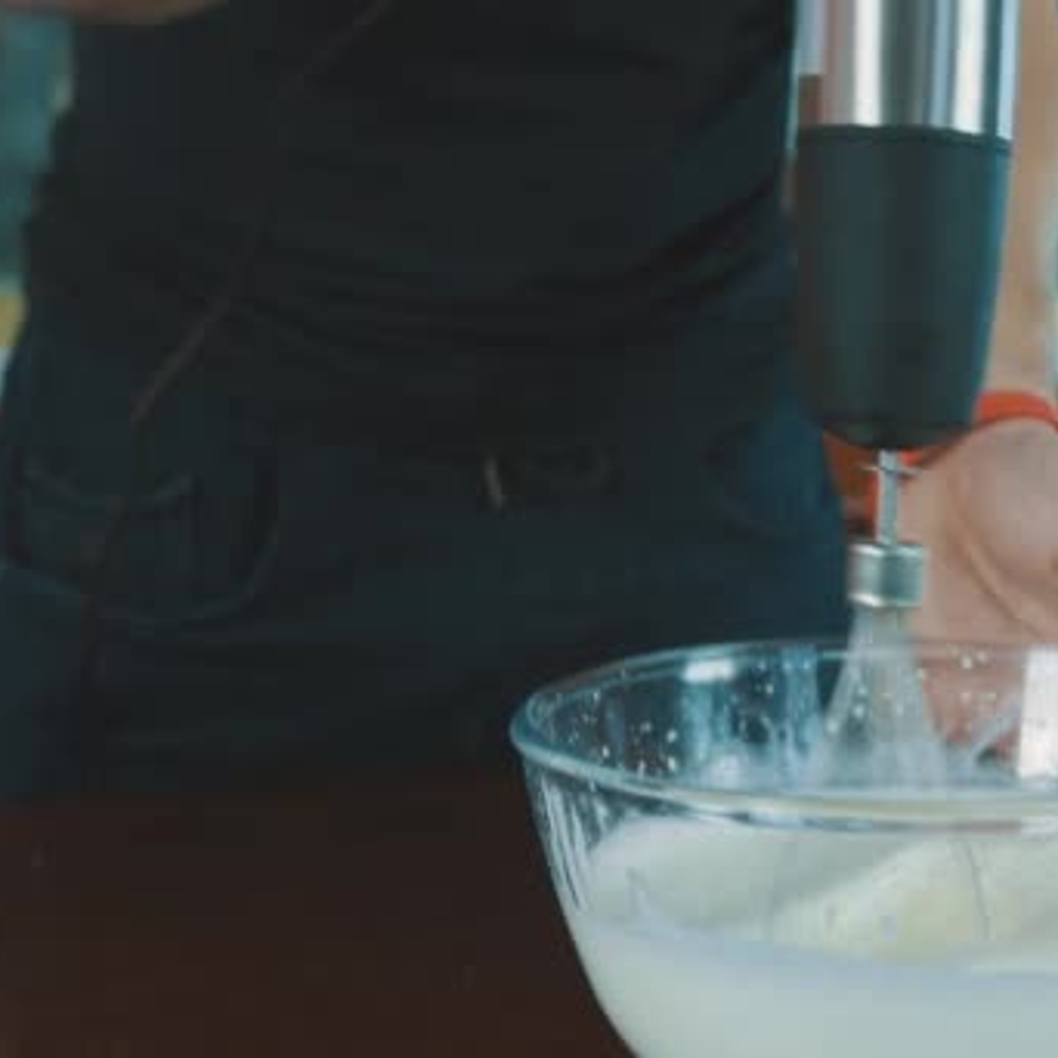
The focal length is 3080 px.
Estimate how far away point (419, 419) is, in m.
1.239
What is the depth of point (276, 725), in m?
1.258
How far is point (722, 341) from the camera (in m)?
1.284
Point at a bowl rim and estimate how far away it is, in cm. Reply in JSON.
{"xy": [932, 805], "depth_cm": 73.4}
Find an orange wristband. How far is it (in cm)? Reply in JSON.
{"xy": [985, 419], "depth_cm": 104.9}
